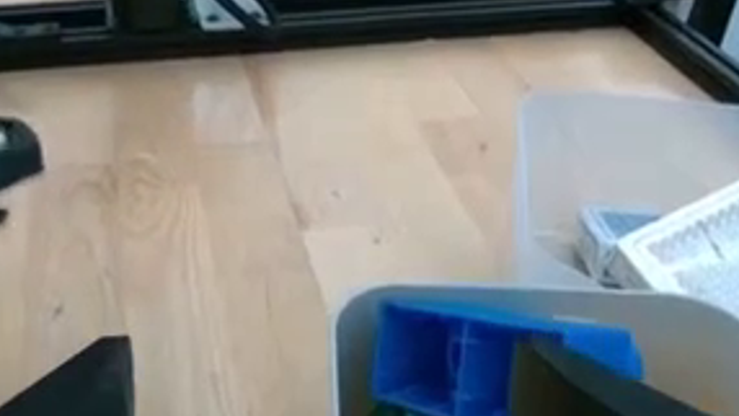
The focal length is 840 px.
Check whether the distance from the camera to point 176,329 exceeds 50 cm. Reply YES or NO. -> NO
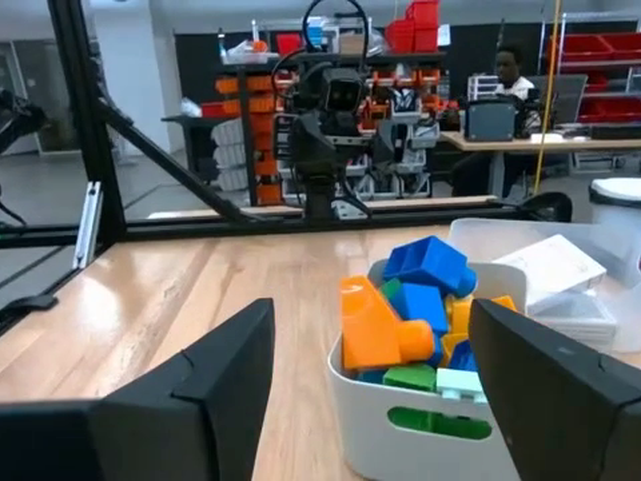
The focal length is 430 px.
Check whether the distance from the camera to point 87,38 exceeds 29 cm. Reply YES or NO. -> YES
